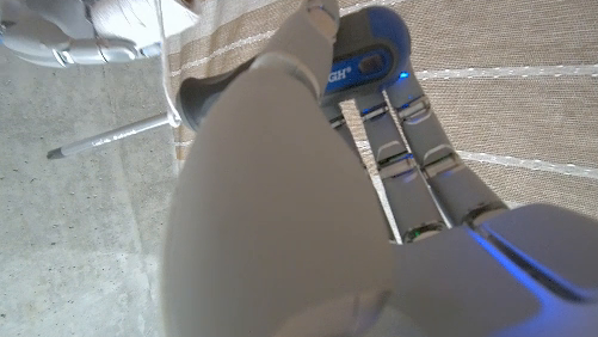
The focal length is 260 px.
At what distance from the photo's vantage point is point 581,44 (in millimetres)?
312

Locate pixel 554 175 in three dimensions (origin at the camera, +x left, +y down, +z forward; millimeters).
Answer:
(-324, 8, 338)

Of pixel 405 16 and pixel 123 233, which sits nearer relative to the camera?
pixel 405 16

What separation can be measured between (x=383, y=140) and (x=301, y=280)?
0.084 meters

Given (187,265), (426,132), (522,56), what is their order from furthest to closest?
(522,56)
(426,132)
(187,265)

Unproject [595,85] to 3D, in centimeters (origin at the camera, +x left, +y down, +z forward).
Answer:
(-33.8, -8.6, 30.9)

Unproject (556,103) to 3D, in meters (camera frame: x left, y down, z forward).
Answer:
(-0.316, -0.073, 0.331)

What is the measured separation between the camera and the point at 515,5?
0.343m

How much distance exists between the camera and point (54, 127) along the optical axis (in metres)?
0.744

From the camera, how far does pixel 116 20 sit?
0.267 metres

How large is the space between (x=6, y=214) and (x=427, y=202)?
987 mm

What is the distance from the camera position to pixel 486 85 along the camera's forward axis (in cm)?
37.0

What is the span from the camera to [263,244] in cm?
5.0

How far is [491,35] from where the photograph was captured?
361 millimetres

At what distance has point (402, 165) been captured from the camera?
0.353 ft

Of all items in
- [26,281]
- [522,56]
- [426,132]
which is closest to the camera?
[426,132]

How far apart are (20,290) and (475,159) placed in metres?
1.082

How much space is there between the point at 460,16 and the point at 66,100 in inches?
38.27

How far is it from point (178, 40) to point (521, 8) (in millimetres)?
785

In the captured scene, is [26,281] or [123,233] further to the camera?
[123,233]

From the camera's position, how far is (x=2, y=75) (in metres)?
0.671

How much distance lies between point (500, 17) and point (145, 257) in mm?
1078

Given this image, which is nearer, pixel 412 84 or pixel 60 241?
pixel 412 84
